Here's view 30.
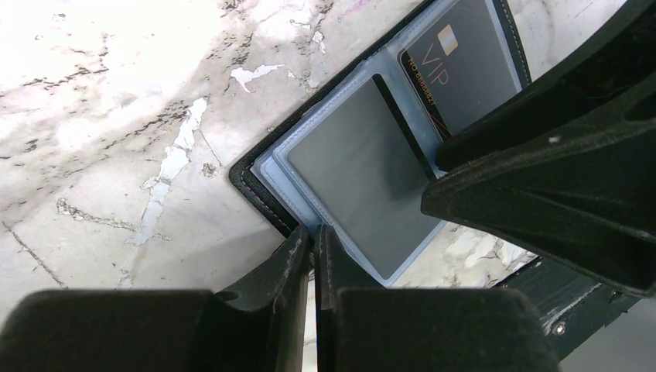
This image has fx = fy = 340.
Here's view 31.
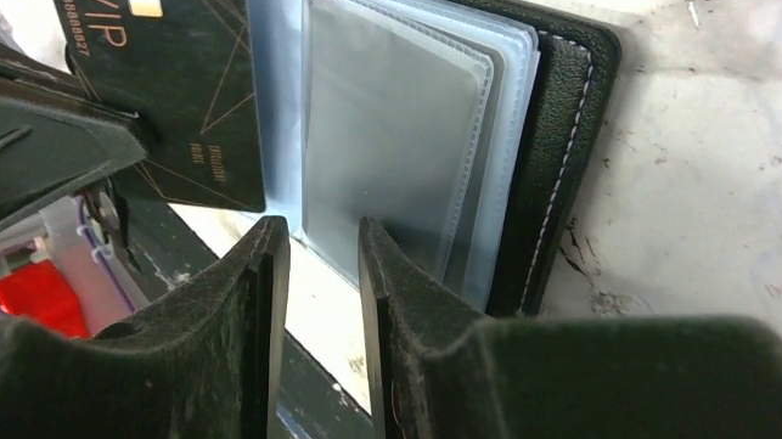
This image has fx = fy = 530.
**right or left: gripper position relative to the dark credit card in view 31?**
Right.

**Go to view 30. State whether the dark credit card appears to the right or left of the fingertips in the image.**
Right.

